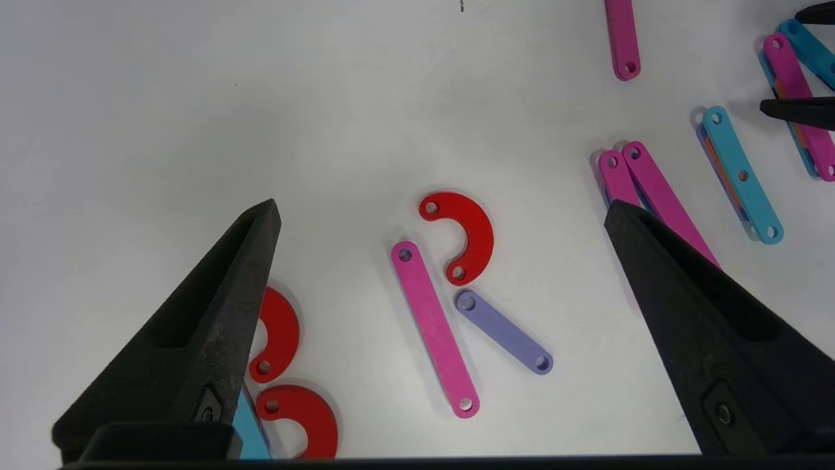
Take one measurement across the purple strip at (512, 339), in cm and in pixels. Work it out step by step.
True size ≈ 9.1 cm
Edges: (457, 294), (550, 370)
Size in pixels = sqrt((550 - 457)^2 + (370 - 294)^2) = 120 px
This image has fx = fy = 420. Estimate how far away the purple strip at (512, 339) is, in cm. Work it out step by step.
Distance = focal length * true size / size in pixels = 420 * 9.1 / 120 = 31.9 cm
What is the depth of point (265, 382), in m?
0.284
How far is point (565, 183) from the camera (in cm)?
32.2
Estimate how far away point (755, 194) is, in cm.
32.9
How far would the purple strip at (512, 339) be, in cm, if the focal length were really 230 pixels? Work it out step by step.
Distance = focal length * true size / size in pixels = 230 * 9.1 / 120 = 17.4 cm
